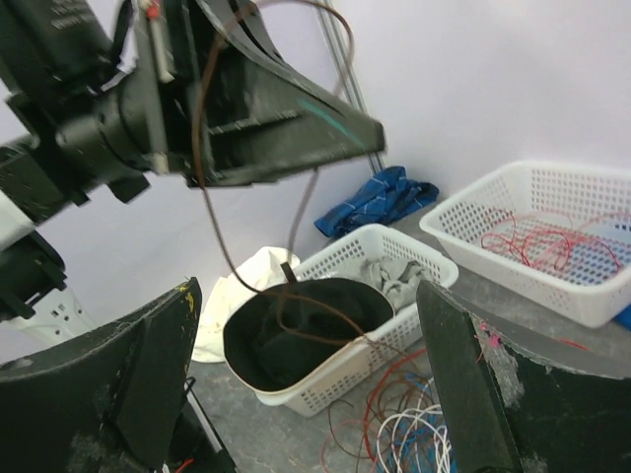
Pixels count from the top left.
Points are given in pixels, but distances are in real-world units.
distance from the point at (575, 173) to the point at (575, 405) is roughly 0.731 meters
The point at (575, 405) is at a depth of 0.061 meters.
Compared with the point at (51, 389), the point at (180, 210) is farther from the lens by 0.779 meters.
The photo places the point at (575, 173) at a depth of 0.653 meters.
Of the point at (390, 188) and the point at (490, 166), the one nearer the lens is the point at (490, 166).
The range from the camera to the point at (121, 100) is 0.210 meters.
